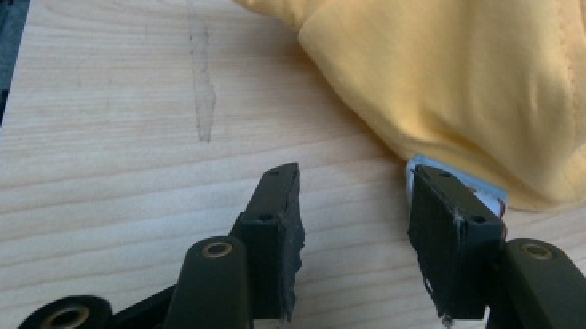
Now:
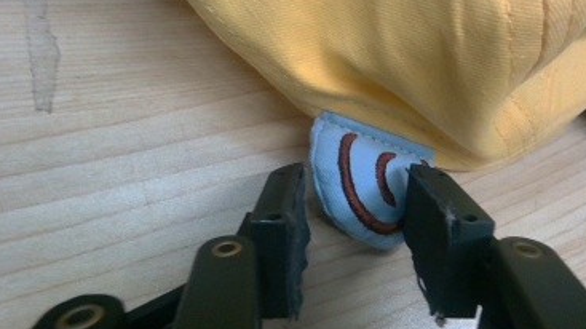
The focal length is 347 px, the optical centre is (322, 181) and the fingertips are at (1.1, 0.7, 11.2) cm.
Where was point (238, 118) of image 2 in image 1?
[348, 154]
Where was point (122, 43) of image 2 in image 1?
[259, 91]
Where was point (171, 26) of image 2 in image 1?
[296, 79]
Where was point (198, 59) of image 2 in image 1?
[317, 105]
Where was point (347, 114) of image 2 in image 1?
[435, 157]
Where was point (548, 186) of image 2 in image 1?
out of view
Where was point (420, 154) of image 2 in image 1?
[496, 194]
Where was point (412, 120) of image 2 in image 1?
[490, 166]
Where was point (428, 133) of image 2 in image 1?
[503, 177]
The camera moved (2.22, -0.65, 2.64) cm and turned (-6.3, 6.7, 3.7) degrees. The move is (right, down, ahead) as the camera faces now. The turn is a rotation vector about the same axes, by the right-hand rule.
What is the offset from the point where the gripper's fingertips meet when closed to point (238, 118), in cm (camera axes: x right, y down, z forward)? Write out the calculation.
Same point in image 1: (348, 154)
Lens distortion: small
Corrected for the turn = (348, 154) rotated by (6.3, -6.7, -3.7) degrees = (304, 115)
Parallax in x = 304 - 238 = 66 px
Pixels from centre = 304 - 322 = -18 px
Depth = (focal length * move right - pixels from centre * move ahead) / parallax = (347 * 2.22 - (-18) * 2.64) / 66 = (770.34 - (-47.52)) / 66 = 817.86 / 66 = 12.4 cm
Right of the camera = (x - centre x) * depth / focal length = (238 - 322) * 12.4 / 347 = -3.0 cm
Down from the camera = (y - centre y) * depth / focal length = (118 - 181) * 12.4 / 347 = -2.3 cm
Offset = (right, down, depth) - fingertips = (-3.0, -2.3, 12.4) - (1.1, 0.7, 11.2) = (-4.1, -3.0, 1.2) cm
Between the fingers? no
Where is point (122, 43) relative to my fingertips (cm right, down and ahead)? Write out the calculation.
Same point in image 1: (259, 91)
Lens distortion: small
Corrected for the turn = (259, 91) rotated by (6.3, -6.7, -3.7) degrees = (205, 51)
Parallax in x = 205 - 122 = 83 px
Pixels from centre = 205 - 322 = -117 px
Depth = (focal length * move right - pixels from centre * move ahead) / parallax = (347 * 2.22 - (-117) * 2.64) / 83 = (770.34 - (-308.88)) / 83 = 1079.22 / 83 = 13.0 cm
Right of the camera = (x - centre x) * depth / focal length = (122 - 322) * 13.0 / 347 = -7.5 cm
Down from the camera = (y - centre y) * depth / focal length = (43 - 181) * 13.0 / 347 = -5.2 cm
Offset = (right, down, depth) - fingertips = (-7.5, -5.2, 13.0) - (1.1, 0.7, 11.2) = (-8.6, -5.9, 1.8) cm
Between the fingers? no
